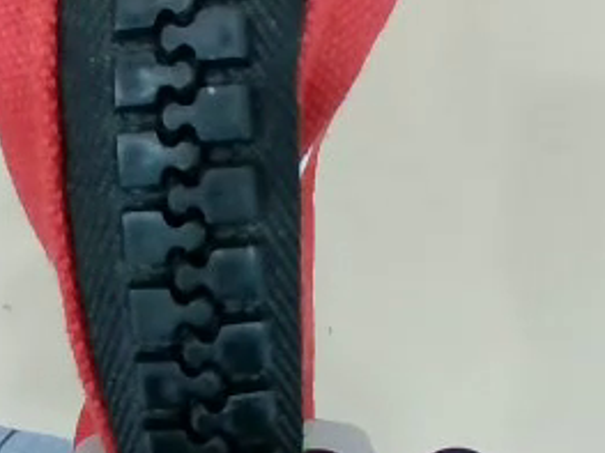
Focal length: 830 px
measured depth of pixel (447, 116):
0.40 meters
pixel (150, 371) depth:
0.08 meters
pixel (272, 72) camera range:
0.08 meters
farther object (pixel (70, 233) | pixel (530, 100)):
pixel (530, 100)
